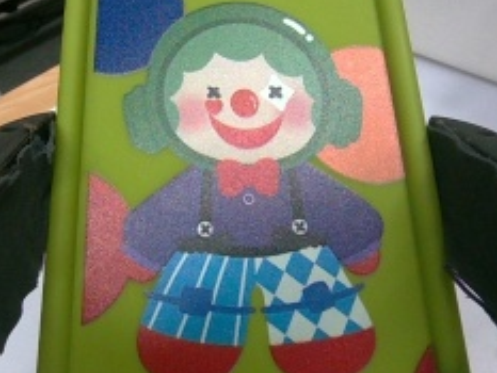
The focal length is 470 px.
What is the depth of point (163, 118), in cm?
8.8
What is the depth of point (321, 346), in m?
0.076
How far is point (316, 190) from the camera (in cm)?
8.4
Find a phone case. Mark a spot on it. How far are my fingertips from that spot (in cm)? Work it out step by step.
Where the fingertips would meet: at (235, 157), depth ≈ 11.4 cm
Phone case: at (244, 258), depth ≈ 8.0 cm
Ahead = object depth − fingertip depth = 8.0 − 11.4 = -3.4 cm
Right of the fingertips ≈ -0.1 cm
Down from the fingertips ≈ 1.5 cm
Straight-line distance = √(ahead² + right² + down²) = √((-3.4)² + (-0.1)² + 1.5²) = 3.7 cm
